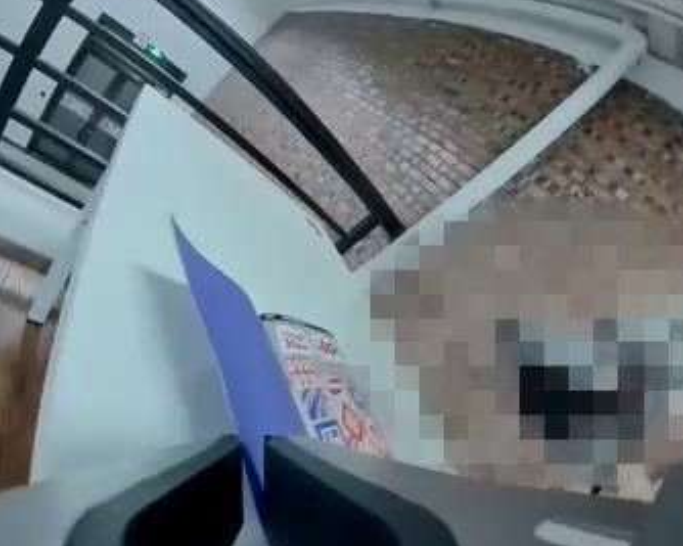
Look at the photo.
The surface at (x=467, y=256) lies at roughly 138 cm from the camera.
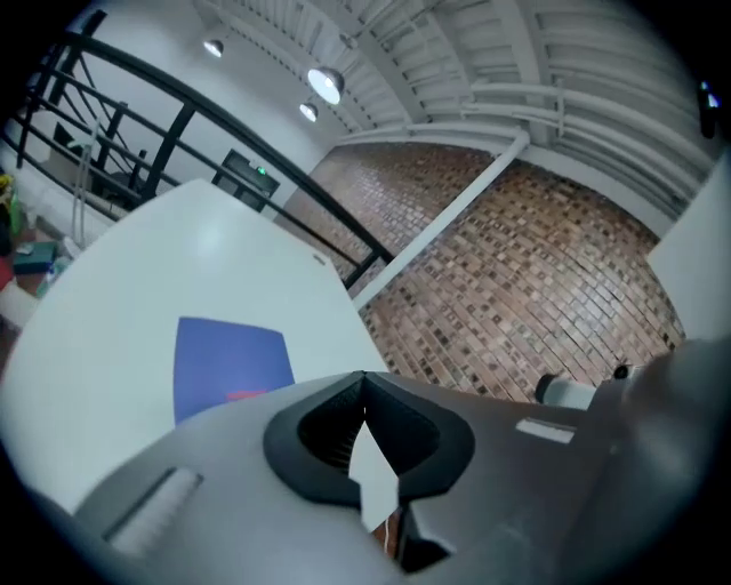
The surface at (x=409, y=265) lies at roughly 132 cm from the camera.
